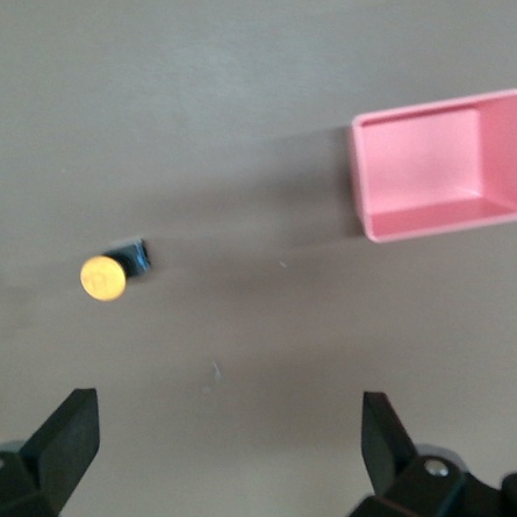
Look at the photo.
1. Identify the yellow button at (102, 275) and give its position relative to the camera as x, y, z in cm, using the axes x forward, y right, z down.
(38.6, -13.9, 3.1)
